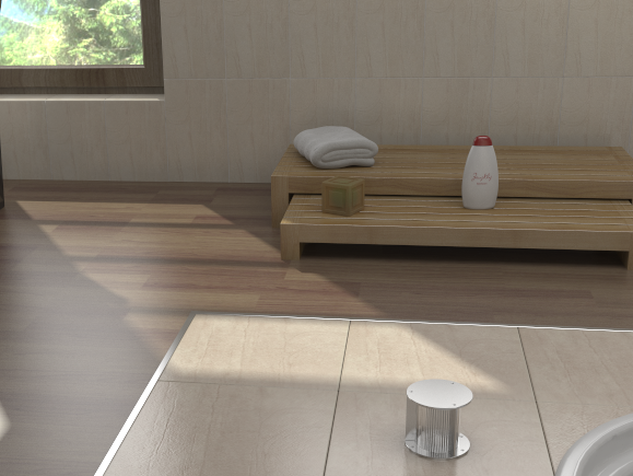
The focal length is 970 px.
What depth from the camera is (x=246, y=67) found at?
4540 mm

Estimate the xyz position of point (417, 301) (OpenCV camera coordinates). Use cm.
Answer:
(32, 21, 318)

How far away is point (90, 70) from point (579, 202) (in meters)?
2.44

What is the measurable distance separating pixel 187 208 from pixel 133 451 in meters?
2.13

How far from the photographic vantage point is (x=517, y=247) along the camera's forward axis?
11.5ft

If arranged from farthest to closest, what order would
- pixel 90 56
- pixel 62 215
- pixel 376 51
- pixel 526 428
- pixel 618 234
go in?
pixel 90 56
pixel 376 51
pixel 62 215
pixel 618 234
pixel 526 428

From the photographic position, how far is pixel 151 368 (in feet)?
8.79

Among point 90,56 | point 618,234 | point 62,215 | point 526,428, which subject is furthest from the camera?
point 90,56

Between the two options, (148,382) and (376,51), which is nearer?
(148,382)

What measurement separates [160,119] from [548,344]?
245cm

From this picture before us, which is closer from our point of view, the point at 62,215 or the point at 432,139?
the point at 62,215

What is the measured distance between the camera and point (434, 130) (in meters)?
4.55

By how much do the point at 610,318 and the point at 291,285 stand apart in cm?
102

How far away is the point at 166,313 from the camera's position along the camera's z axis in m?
3.07

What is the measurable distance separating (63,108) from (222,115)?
31.2 inches

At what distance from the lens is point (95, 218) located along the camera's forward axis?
163 inches

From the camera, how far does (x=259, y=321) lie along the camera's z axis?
119 inches

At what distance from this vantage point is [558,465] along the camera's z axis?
2.21 meters

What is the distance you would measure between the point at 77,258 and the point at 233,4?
1523 millimetres

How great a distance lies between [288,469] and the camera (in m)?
2.17

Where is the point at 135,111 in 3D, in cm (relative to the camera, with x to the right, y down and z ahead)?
(-88, -61, 465)

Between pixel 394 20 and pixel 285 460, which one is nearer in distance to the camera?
pixel 285 460

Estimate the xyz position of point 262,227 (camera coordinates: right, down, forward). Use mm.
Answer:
(-222, -45, 3992)
